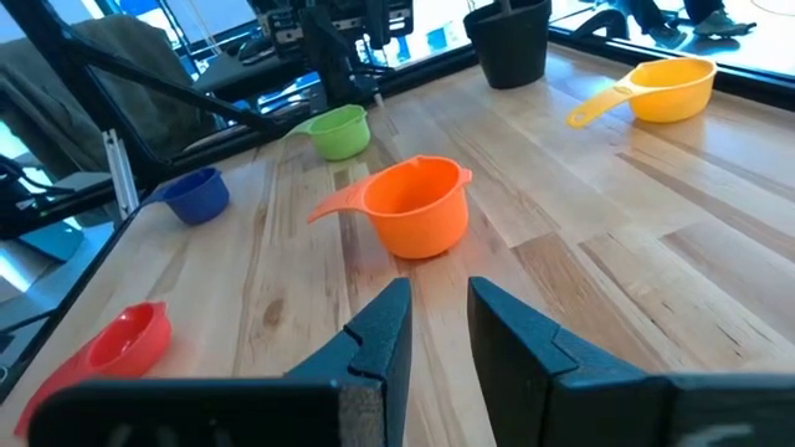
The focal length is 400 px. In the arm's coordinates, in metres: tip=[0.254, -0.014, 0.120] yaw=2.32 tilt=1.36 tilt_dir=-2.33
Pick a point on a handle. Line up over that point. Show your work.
Handle: at (625, 91)
Spot straight below the gripper: below the picture
Error right in the picture ≈ 0.182 m
Error up in the picture ≈ 0.304 m
Picture right, in the arm's axes = (cos(yaw), sin(yaw)) = (cos(2.32), sin(2.32)) = (-0.681, 0.732)
Picture up, in the arm's axes = (-sin(yaw), cos(yaw)) = (-0.732, -0.681)
Move = error right · picture right + error up · picture up = 0.182 · (-0.681, 0.732) + 0.304 · (-0.732, -0.681) = (-0.346, -0.074) m
Goal = tip + move = (0.254, -0.014) + (-0.346, -0.074) = (-0.092, -0.088) m
Distance to move = √((-0.346)² + (-0.074)²) = 0.354 m
Lined up to begin with (within 0.02 m)? 0.354 ≥ 0.02, so no
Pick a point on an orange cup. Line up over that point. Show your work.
Orange cup: at (410, 198)
Spot straight below the gripper: below the picture
Error right in the picture ≈ -0.036 m
Error up in the picture ≈ 0.244 m
Picture right, in the arm's axes = (cos(yaw), sin(yaw)) = (cos(2.32), sin(2.32)) = (-0.681, 0.732)
Picture up, in the arm's axes = (-sin(yaw), cos(yaw)) = (-0.732, -0.681)
Move = error right · picture right + error up · picture up = -0.036 · (-0.681, 0.732) + 0.244 · (-0.732, -0.681) = (-0.154, -0.193) m
Goal = tip + move = (0.254, -0.014) + (-0.154, -0.193) = (0.100, -0.207) m
Distance to move = √((-0.154)² + (-0.193)²) = 0.247 m
Lined up to begin with (within 0.02 m)? 0.247 ≥ 0.02, so no
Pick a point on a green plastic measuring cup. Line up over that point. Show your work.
Green plastic measuring cup: at (338, 130)
Spot straight below the gripper: below the picture
Error right in the picture ≈ -0.122 m
Error up in the picture ≈ 0.418 m
Picture right, in the arm's axes = (cos(yaw), sin(yaw)) = (cos(2.32), sin(2.32)) = (-0.681, 0.732)
Picture up, in the arm's axes = (-sin(yaw), cos(yaw)) = (-0.732, -0.681)
Move = error right · picture right + error up · picture up = -0.122 · (-0.681, 0.732) + 0.418 · (-0.732, -0.681) = (-0.223, -0.374) m
Goal = tip + move = (0.254, -0.014) + (-0.223, -0.374) = (0.031, -0.388) m
Distance to move = √((-0.223)² + (-0.374)²) = 0.435 m
Lined up to begin with (within 0.02 m)? 0.435 ≥ 0.02, so no
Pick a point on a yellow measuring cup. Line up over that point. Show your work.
Yellow measuring cup: at (666, 88)
Spot straight below the gripper: below the picture
Error right in the picture ≈ 0.210 m
Error up in the picture ≈ 0.286 m
Picture right, in the arm's axes = (cos(yaw), sin(yaw)) = (cos(2.32), sin(2.32)) = (-0.681, 0.732)
Picture up, in the arm's axes = (-sin(yaw), cos(yaw)) = (-0.732, -0.681)
Move = error right · picture right + error up · picture up = 0.210 · (-0.681, 0.732) + 0.286 · (-0.732, -0.681) = (-0.352, -0.041) m
Goal = tip + move = (0.254, -0.014) + (-0.352, -0.041) = (-0.098, -0.055) m
Distance to move = √((-0.352)² + (-0.041)²) = 0.354 m
Lined up to begin with (within 0.02 m)? 0.354 ≥ 0.02, so no
